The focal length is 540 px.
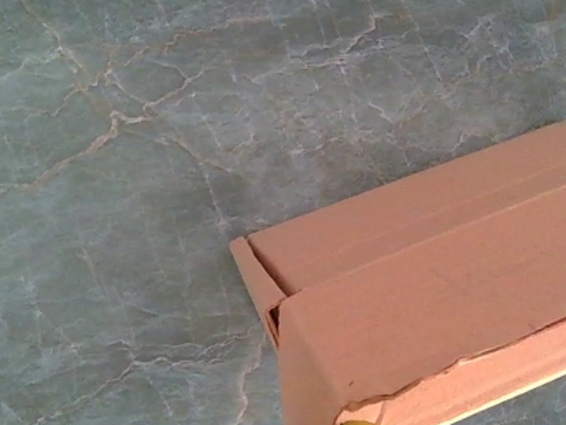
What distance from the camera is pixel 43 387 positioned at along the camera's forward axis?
0.198 m

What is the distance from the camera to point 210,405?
0.207 meters

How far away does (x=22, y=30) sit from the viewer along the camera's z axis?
19.7 cm

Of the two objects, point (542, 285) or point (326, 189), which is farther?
point (326, 189)

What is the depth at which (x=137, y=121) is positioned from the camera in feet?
0.666

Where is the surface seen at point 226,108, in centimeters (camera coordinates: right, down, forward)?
(-2.1, -3.9, 20.8)

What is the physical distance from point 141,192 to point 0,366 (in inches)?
3.18

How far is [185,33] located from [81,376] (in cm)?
13.3

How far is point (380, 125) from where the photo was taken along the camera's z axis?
0.216 metres

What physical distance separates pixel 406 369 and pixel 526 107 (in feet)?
0.578

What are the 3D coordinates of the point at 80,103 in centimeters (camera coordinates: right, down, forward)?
(-7.2, -3.9, 20.0)

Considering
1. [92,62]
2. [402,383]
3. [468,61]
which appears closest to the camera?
[402,383]

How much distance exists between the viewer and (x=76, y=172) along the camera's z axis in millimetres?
200

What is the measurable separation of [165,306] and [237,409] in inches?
1.96

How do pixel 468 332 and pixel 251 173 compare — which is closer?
pixel 468 332

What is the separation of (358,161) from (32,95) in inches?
4.78

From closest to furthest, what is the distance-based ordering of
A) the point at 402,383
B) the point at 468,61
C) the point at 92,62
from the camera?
the point at 402,383 → the point at 92,62 → the point at 468,61

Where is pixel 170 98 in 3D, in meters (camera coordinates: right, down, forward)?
(-0.041, -0.042, 0.205)

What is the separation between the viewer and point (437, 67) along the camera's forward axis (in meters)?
0.220

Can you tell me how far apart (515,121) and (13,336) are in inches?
8.46

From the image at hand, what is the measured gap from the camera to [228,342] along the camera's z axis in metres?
0.208

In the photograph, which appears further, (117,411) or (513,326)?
(117,411)

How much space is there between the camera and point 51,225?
0.651 feet
